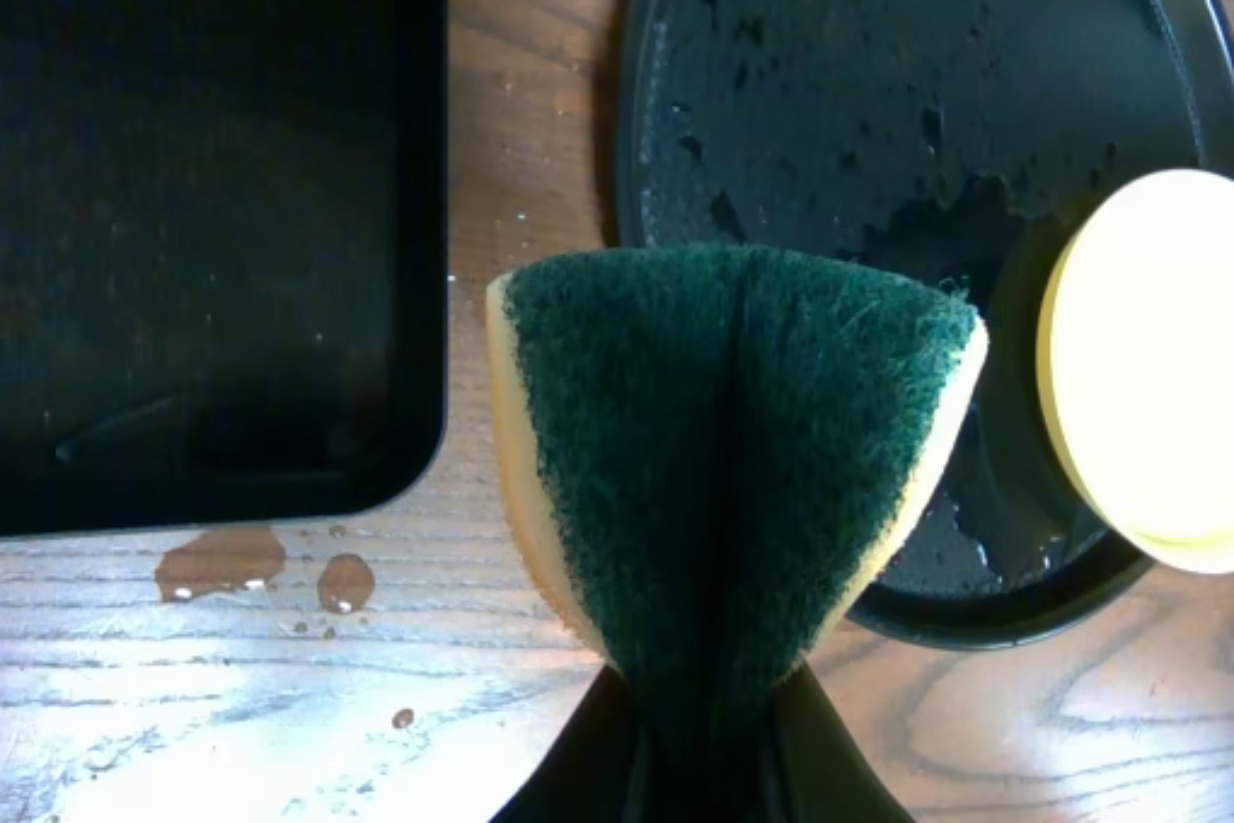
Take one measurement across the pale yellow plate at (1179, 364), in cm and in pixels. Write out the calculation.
Actual size ≈ 18.6 cm
Edges: (1176, 170), (1198, 573)
Apparent size = sqrt((1198 - 1176)^2 + (573 - 170)^2) = 404 px
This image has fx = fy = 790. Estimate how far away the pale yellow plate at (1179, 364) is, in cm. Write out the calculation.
Depth = focal length * actual size / apparent size = 790 * 18.6 / 404 = 36.4 cm
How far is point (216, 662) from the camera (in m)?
0.208
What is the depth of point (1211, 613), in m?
0.424
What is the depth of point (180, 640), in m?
0.204
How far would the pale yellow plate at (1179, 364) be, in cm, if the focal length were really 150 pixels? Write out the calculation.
Depth = focal length * actual size / apparent size = 150 * 18.6 / 404 = 6.9 cm
